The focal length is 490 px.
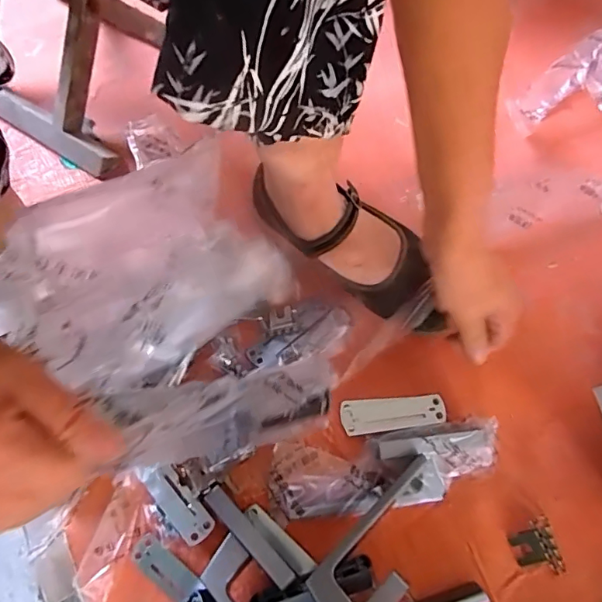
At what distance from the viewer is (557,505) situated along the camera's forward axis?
419 millimetres

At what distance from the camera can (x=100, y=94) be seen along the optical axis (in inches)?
25.09

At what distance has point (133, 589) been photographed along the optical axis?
0.403 meters

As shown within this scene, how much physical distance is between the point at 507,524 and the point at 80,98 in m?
0.642

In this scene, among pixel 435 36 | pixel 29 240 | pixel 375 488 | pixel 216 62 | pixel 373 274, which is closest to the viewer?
pixel 216 62

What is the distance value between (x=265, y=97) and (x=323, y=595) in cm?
33.5

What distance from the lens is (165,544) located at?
0.412m

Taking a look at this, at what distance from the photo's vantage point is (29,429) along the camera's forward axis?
0.210 m

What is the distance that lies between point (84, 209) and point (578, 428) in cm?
45.6

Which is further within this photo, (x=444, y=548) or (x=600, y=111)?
(x=600, y=111)

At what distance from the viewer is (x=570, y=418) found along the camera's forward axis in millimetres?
461

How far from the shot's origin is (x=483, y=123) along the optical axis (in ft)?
1.013

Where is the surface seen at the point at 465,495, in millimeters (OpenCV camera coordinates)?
(147, 174, 435)

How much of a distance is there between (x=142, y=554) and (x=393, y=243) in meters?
0.362

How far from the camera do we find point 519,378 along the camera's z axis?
1.581 ft

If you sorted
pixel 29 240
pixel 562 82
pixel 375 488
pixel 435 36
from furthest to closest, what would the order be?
pixel 562 82 → pixel 375 488 → pixel 435 36 → pixel 29 240

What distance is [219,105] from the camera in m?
0.228

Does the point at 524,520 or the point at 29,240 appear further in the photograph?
the point at 524,520

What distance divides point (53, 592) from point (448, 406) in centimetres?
38.5

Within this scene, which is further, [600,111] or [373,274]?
[600,111]

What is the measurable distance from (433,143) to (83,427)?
0.279 m

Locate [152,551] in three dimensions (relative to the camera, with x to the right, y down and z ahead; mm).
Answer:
(-126, 213, 411)

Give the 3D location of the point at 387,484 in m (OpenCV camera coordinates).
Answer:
(0.073, 0.154, 0.409)
